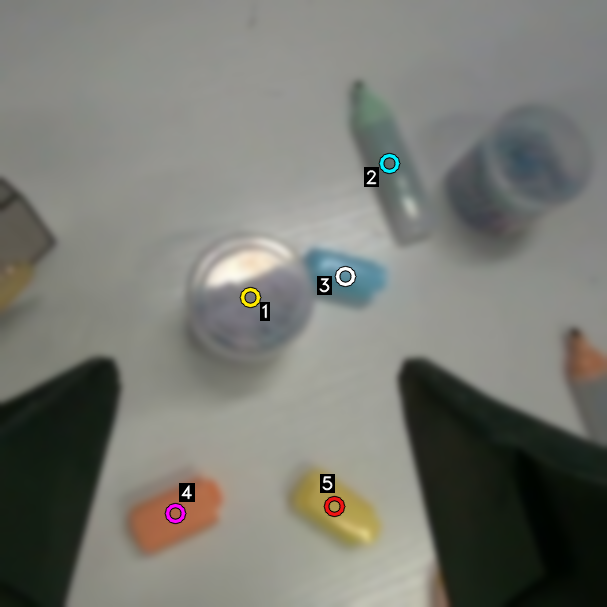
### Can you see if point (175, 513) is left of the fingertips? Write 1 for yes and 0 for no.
1

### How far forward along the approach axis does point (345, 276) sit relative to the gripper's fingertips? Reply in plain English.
That'd be 118 mm.

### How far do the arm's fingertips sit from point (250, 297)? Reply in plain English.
It measures 104 mm.

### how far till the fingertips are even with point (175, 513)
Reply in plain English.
Looks like 6 mm.

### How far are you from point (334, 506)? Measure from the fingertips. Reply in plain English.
151 mm in a straight line.

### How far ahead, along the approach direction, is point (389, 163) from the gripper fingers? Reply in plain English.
187 mm or so.

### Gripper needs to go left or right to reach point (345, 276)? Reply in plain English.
Right!

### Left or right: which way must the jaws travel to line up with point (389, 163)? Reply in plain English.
Right, that's it.

